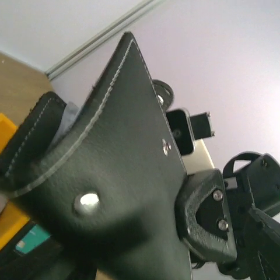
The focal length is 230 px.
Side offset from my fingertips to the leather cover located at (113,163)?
Close to 18 mm left.
